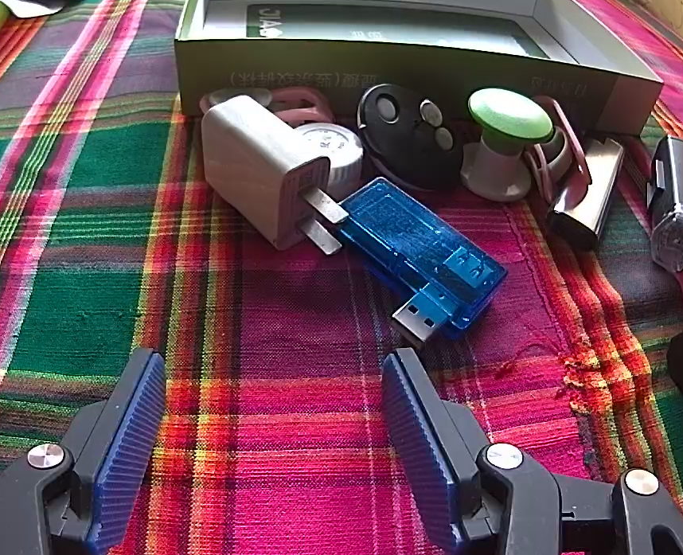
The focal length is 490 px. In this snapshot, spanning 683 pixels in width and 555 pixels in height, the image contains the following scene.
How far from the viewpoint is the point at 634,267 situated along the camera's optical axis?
16.7 centimetres

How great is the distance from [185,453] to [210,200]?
8.9cm

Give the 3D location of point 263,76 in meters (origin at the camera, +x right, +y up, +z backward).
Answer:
(-0.029, 0.079, -0.179)

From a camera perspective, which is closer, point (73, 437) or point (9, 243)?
point (73, 437)

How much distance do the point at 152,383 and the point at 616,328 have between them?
144 mm

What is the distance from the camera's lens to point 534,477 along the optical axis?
2.93 inches

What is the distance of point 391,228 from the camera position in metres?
0.146

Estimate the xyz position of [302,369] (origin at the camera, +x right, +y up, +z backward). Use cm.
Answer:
(-1.0, -2.5, -12.9)

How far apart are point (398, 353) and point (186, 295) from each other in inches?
2.57

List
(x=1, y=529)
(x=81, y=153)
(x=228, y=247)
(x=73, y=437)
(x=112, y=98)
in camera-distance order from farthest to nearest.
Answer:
(x=112, y=98)
(x=81, y=153)
(x=228, y=247)
(x=73, y=437)
(x=1, y=529)

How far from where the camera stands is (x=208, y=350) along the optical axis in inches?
5.08

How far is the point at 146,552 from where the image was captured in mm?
94

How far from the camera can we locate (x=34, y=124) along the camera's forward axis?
0.183 meters

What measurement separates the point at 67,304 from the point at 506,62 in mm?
192

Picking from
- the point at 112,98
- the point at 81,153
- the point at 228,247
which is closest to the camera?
the point at 228,247

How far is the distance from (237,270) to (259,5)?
20.9cm

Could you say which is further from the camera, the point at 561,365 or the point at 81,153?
the point at 81,153

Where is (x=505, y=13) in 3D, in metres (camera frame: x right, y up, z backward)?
(0.126, 0.186, -0.306)

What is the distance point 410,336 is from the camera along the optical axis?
5.20 inches

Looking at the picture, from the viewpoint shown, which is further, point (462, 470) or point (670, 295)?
point (670, 295)

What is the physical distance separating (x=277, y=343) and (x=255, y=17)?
0.703 feet

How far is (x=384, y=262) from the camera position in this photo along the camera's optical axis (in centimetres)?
14.3

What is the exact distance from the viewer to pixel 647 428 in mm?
126
